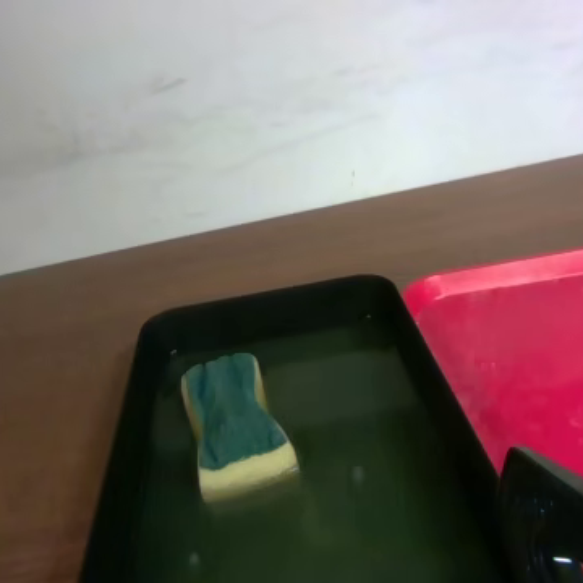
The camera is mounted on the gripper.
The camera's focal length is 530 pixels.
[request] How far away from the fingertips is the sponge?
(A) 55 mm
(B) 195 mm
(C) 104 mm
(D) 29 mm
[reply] (B) 195 mm
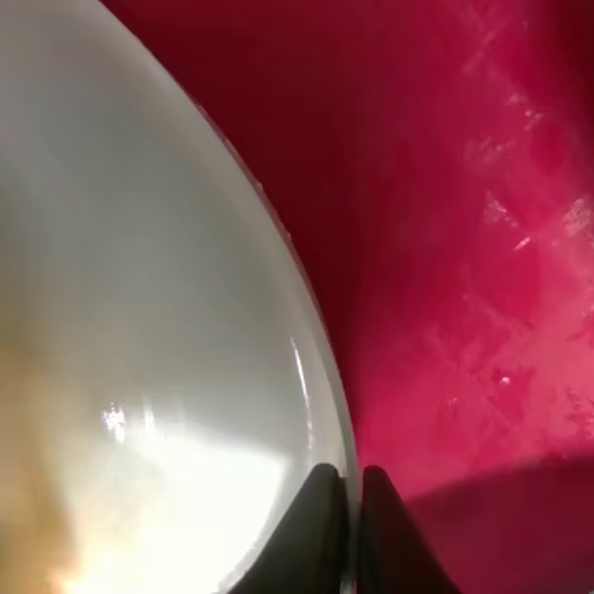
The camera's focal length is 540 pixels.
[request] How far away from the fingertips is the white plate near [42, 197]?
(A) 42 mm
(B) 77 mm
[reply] (B) 77 mm
